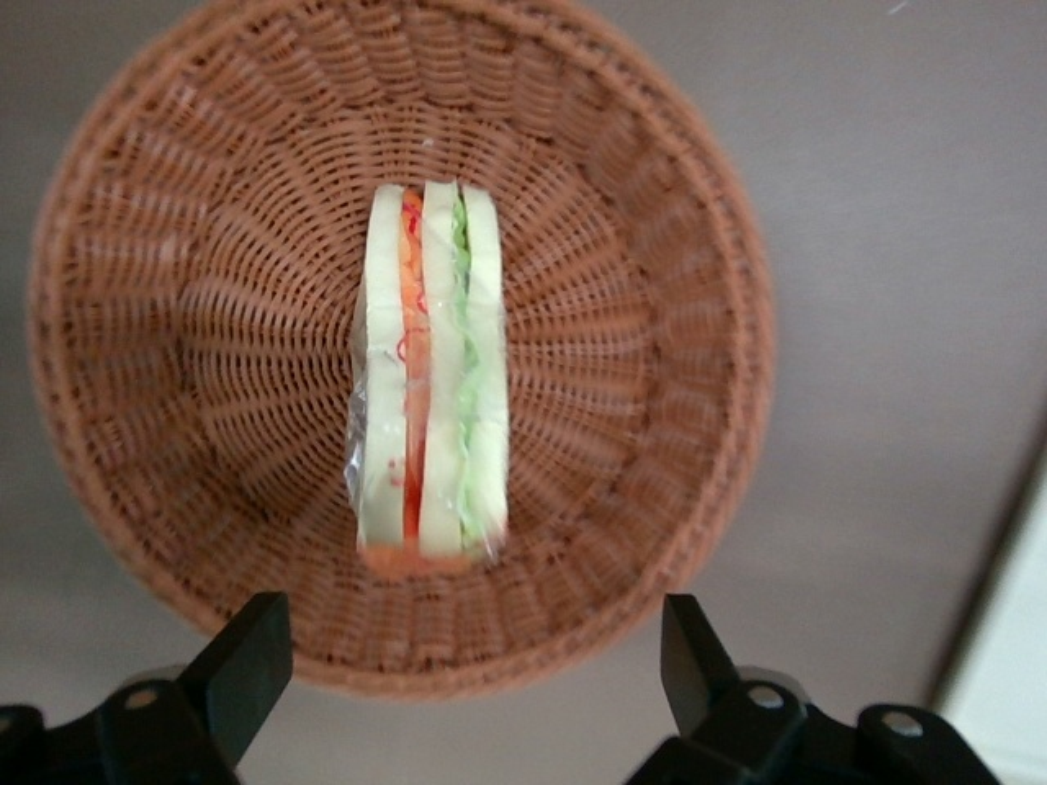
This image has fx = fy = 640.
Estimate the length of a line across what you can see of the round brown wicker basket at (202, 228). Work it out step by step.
Actual size ≈ 28.9 cm
Edges: (33, 349), (771, 349)
Size in pixels = 771 - 33 = 738 px
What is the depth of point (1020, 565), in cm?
31.4
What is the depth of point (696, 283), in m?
0.26
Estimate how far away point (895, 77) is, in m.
0.28
